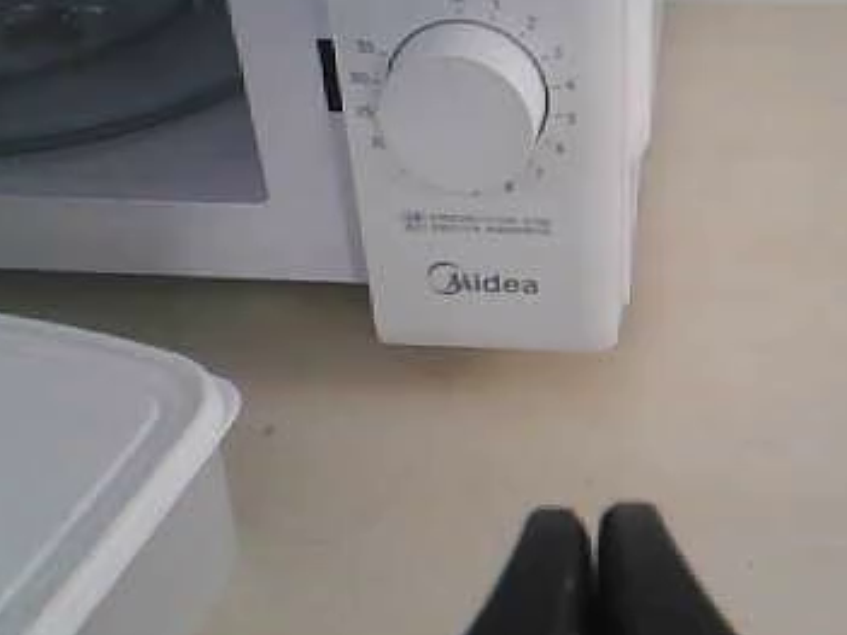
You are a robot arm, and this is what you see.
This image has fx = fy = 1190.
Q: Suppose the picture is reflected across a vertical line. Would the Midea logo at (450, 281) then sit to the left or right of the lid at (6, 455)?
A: Left
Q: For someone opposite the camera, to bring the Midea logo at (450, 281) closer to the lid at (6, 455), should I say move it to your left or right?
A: Right
